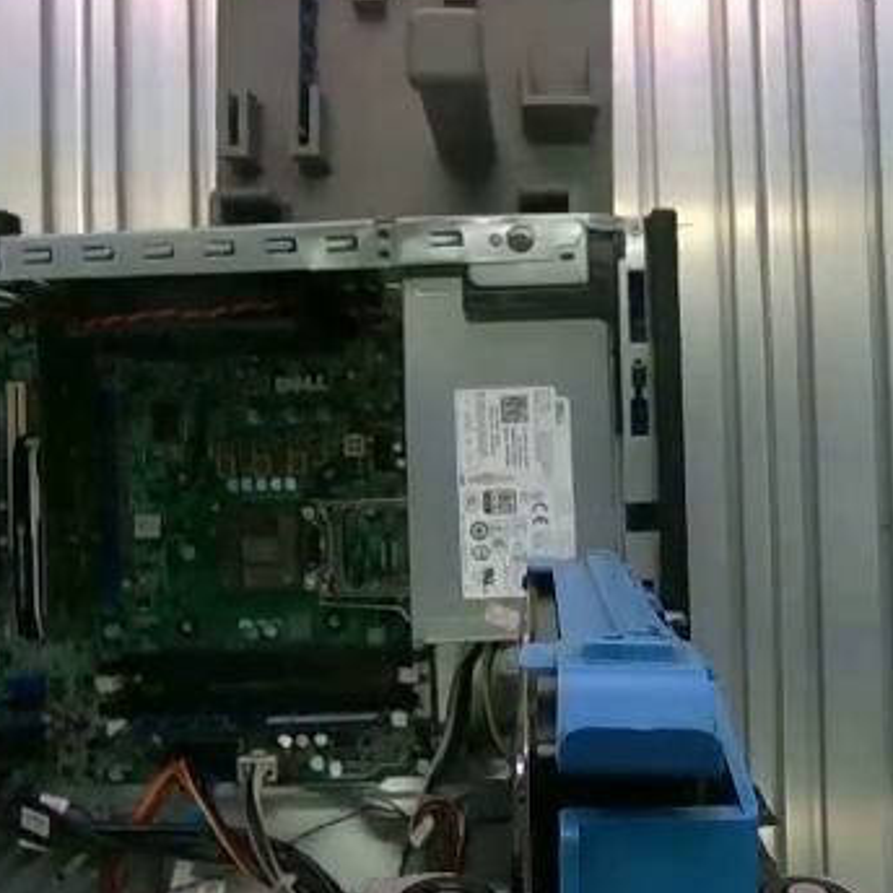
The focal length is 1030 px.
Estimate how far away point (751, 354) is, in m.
0.546
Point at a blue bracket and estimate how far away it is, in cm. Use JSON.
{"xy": [660, 881], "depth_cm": 11.2}
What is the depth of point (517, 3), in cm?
54.1
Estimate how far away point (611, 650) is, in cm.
13.8
